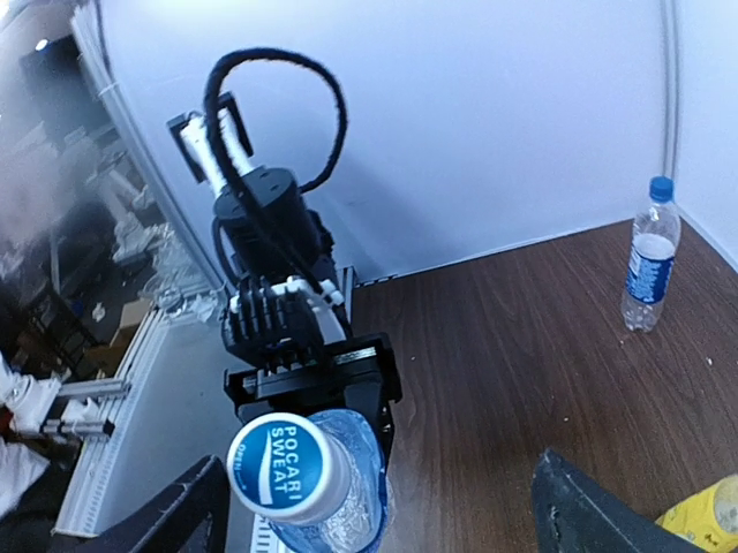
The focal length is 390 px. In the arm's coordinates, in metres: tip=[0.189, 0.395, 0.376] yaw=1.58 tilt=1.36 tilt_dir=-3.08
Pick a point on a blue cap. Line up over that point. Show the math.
Blue cap: at (662, 184)
Going straight down, the gripper lands: below the image
Gap right in the image: about 0.308 m
Gap up in the image: about 0.301 m
Image right, in the arm's axes = (cos(yaw), sin(yaw)) = (cos(1.58), sin(1.58)) = (-0.009, 1.000)
Image up, in the arm's axes = (-sin(yaw), cos(yaw)) = (-1.000, -0.009)
Move = gap right * image right + gap up * image up = 0.308 * (-0.009, 1.000) + 0.301 * (-1.000, -0.009) = (-0.304, 0.305) m
Goal = tip + move = (0.189, 0.395) + (-0.304, 0.305) = (-0.115, 0.700) m
Length of the move = sqrt((-0.304)^2 + 0.305^2) = 0.431 m
Lined up before moving (within 0.02 m)? 0.431 >= 0.02, so no
